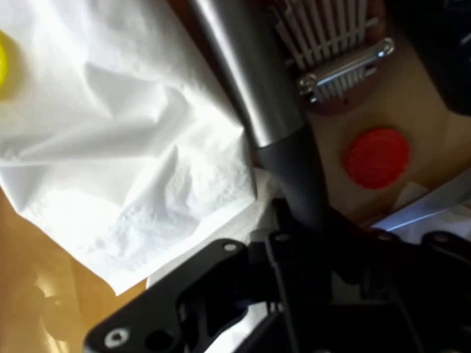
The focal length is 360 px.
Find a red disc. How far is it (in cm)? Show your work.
Location: (376, 157)
Endpoints: (355, 183), (400, 131)
Apparent span = √((400 − 355)² + (183 − 131)²) = 69 px
Real span ≈ 3.3 cm
Distance from the camera = focal length × real span / apparent span = 360 × 3.3 / 69 = 17.2 cm
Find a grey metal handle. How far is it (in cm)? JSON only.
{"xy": [250, 73], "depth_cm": 10.9}
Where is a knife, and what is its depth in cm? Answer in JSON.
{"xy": [461, 186], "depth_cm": 19.2}
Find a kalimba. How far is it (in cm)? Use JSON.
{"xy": [334, 59], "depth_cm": 14.3}
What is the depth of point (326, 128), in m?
0.172
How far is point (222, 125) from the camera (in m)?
0.122
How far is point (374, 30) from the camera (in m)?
0.139
